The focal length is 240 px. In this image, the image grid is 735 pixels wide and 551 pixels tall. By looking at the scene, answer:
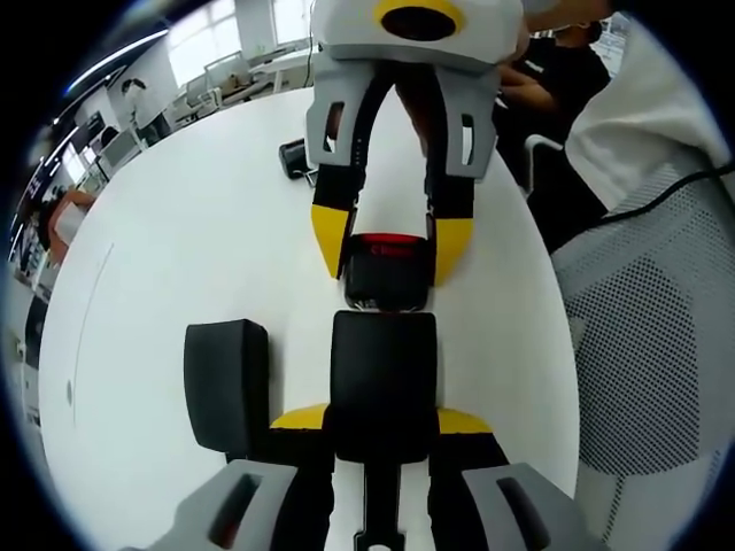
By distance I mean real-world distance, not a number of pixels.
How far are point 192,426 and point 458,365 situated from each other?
0.160 meters

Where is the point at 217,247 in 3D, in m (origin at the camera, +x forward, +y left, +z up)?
(0.172, 0.134, 0.039)

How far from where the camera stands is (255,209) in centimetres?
18.9

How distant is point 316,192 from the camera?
11.6cm

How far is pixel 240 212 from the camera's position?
0.188 m

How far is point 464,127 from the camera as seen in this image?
3.75 inches

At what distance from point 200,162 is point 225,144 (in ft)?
0.159

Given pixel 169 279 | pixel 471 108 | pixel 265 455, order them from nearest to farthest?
pixel 265 455, pixel 471 108, pixel 169 279

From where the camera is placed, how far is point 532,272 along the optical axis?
158 mm

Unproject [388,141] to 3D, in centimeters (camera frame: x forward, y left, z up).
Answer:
(23.5, -1.4, 17.0)

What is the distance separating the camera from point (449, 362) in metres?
0.131

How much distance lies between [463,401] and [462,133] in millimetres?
139

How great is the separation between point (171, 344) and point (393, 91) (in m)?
0.495

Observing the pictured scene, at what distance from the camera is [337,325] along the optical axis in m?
0.109

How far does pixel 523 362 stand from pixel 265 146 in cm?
34.7

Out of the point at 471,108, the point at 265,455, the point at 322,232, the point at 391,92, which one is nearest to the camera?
the point at 265,455

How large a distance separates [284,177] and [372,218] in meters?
0.110

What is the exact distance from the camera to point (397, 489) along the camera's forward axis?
0.085 metres

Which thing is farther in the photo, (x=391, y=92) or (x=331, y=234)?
(x=391, y=92)

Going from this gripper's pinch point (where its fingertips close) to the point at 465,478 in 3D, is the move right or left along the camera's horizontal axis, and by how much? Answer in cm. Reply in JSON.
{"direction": "right", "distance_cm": 2.2}

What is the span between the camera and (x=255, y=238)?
0.570 feet

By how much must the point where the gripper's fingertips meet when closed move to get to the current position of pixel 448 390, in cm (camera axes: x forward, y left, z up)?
(0.8, -3.7, 0.4)

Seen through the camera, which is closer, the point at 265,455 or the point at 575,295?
the point at 265,455

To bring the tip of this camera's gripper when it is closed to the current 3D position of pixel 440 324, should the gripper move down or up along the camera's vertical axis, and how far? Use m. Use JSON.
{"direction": "up", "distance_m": 0.040}

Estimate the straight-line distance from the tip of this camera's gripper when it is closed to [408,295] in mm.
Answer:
61

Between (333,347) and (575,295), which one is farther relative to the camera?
(575,295)

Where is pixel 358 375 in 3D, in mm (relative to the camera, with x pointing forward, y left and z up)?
(100, 7, -35)
